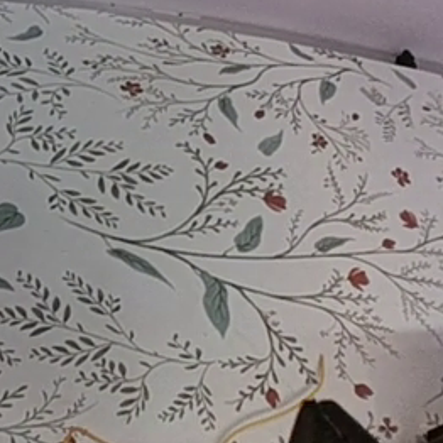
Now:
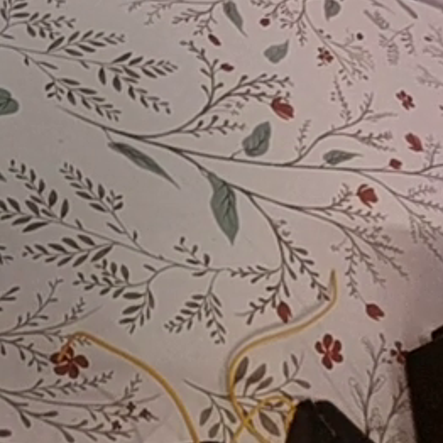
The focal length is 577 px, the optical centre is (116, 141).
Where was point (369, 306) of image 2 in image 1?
[358, 386]
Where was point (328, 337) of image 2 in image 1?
hidden
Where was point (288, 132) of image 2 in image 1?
[280, 224]
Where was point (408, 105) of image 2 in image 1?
[403, 182]
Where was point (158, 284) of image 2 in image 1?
[152, 379]
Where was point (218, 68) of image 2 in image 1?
[213, 167]
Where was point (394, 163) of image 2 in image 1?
[387, 243]
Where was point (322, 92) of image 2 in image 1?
[315, 179]
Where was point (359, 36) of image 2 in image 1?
[354, 116]
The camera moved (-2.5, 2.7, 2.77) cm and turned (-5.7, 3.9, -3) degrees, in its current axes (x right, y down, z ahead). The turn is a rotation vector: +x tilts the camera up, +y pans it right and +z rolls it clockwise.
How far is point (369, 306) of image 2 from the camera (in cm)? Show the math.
Match in image 1: (358, 386)
Lens distortion: too large to triangulate
Depth by eye ~ 27.6 cm
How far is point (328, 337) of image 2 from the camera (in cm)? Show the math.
Match in image 1: hidden, so can't triangulate
Depth by eye ~ 26.0 cm
